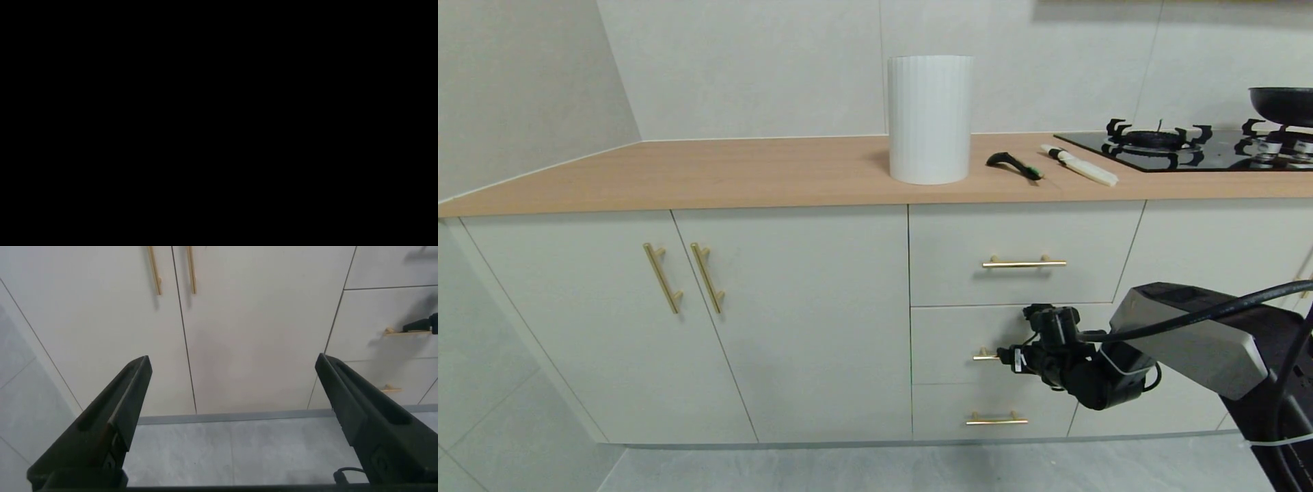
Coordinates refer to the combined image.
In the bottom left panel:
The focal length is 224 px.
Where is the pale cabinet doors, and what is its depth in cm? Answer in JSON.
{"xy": [260, 328], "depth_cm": 61.9}
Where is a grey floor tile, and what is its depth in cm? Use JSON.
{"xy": [240, 451], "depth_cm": 83.1}
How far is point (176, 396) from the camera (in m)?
0.771
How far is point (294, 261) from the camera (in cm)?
51.4
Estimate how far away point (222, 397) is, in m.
0.780
